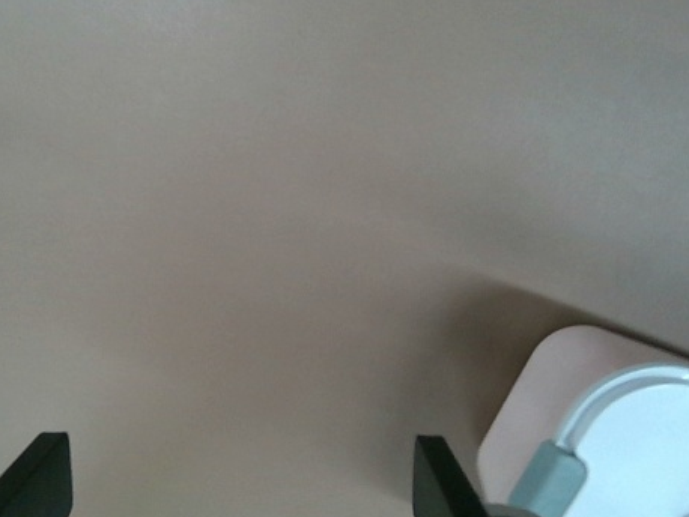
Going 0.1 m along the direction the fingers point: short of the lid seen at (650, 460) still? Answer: yep
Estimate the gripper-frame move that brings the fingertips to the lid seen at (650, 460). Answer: It's 27 cm to the right, 11 cm down and 24 cm forward in the gripper's frame.
